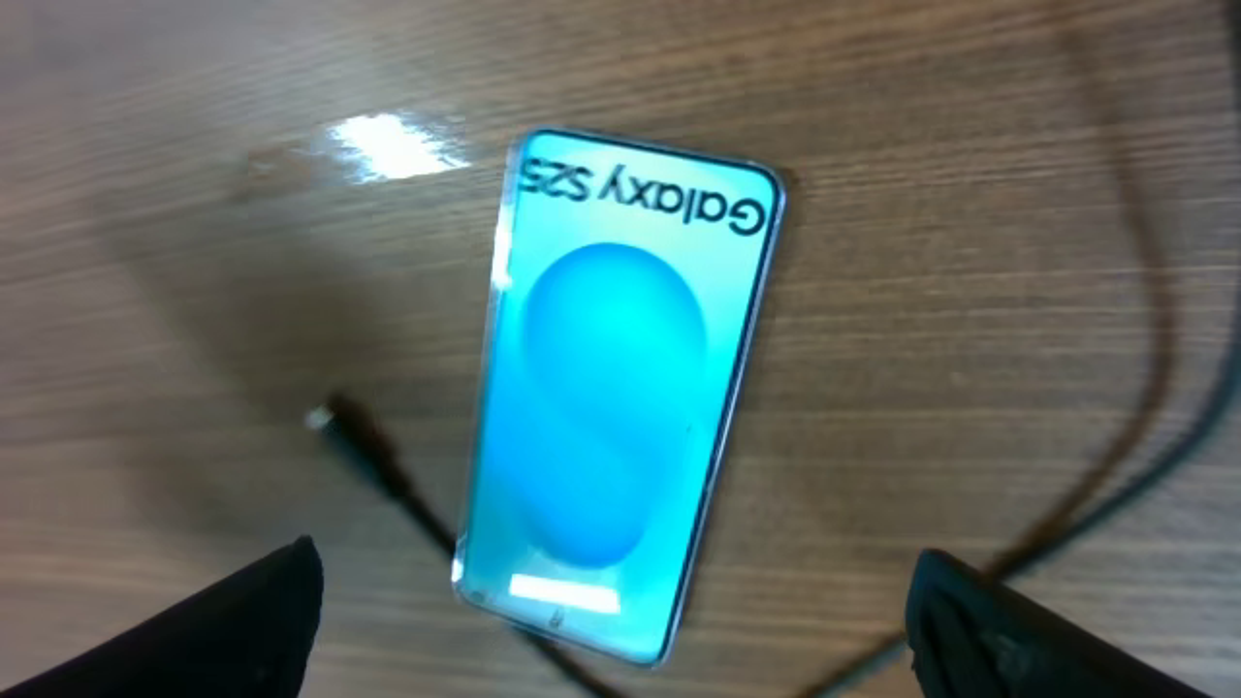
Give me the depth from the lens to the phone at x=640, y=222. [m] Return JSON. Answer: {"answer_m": 0.155}
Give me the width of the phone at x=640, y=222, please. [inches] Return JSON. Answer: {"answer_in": 2.7}
